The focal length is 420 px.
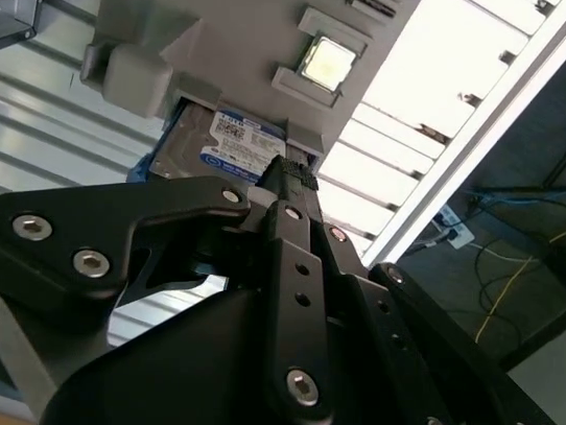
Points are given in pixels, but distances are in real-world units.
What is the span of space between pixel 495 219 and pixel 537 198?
0.156m

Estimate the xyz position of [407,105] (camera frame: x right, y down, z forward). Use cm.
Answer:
(10.7, -9.1, 35.8)

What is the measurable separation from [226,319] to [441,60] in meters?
0.324

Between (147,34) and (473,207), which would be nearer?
(147,34)

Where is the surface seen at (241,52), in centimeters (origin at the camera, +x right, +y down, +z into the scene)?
(-3.3, -12.7, 32.4)

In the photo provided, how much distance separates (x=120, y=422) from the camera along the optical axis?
0.055m

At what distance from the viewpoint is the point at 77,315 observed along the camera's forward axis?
6.9 centimetres

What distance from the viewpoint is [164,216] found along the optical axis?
3.71 inches

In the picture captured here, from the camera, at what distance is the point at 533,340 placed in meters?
1.722

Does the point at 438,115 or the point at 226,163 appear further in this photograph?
the point at 438,115

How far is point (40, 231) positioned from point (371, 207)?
36.6 cm

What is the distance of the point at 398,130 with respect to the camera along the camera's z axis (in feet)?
1.213

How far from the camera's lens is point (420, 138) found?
0.374 m

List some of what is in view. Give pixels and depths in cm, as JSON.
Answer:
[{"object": "disk", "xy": [236, 146], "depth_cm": 28.5}]

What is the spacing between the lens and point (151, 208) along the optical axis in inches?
3.68

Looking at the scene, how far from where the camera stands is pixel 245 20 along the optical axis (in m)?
0.312

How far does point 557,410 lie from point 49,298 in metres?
1.969

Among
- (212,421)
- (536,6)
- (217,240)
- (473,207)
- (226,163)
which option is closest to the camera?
(212,421)
